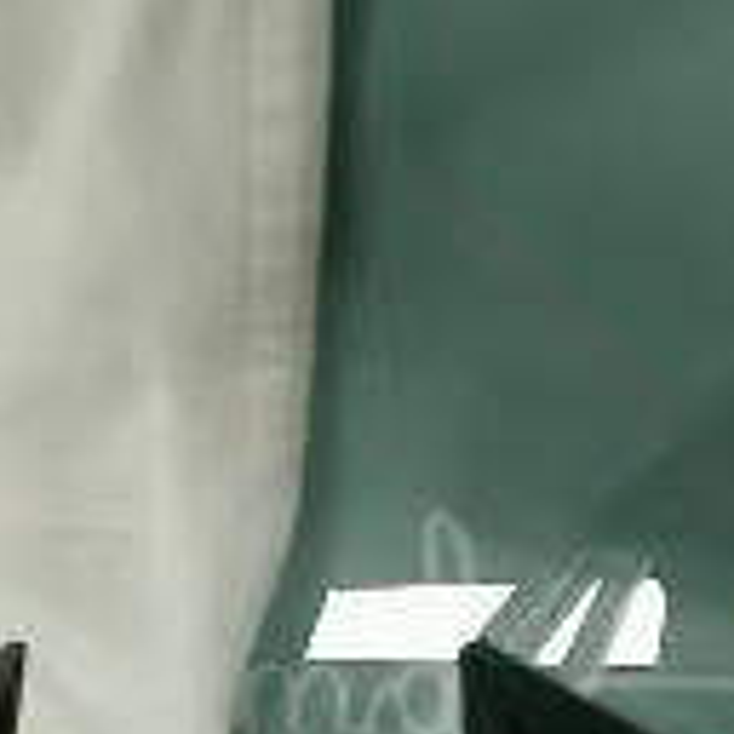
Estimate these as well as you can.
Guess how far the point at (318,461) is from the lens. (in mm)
196 millimeters
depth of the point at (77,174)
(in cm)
18.8 centimeters
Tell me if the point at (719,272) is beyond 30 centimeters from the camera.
No
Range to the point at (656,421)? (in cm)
16.1 centimeters
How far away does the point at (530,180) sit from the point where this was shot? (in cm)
15.5 centimeters
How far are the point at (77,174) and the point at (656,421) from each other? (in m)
0.088 meters
